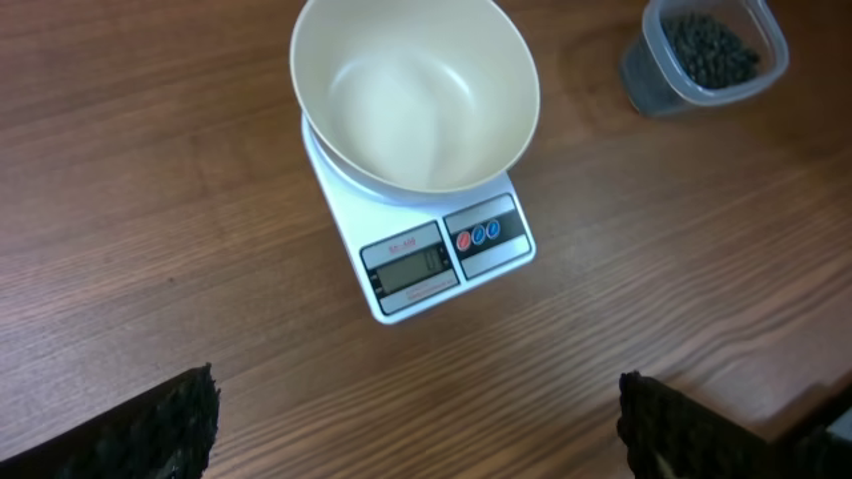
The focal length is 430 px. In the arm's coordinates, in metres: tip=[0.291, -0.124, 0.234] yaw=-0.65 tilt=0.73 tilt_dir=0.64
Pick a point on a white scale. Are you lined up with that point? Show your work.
White scale: at (430, 248)
Going straight down, the gripper lands at: (346, 360)
Gap right in the image ≈ 0.060 m
Gap up in the image ≈ 0.087 m
Image right, in the arm's axes = (cos(yaw), sin(yaw)) = (cos(-0.65), sin(-0.65)) = (0.796, -0.605)
Image up, in the arm's axes = (-sin(yaw), cos(yaw)) = (0.605, 0.796)
Move = gap right × image right + gap up × image up = 0.060 × (0.796, -0.605) + 0.087 × (0.605, 0.796) = (0.100, 0.033) m
Goal = tip + move = (0.291, -0.124) + (0.100, 0.033) = (0.391, -0.091) m
Length of the move = √(0.100² + 0.033²) = 0.105 m
Lined up (within 0.02 m)? 0.105 ≥ 0.02, so no
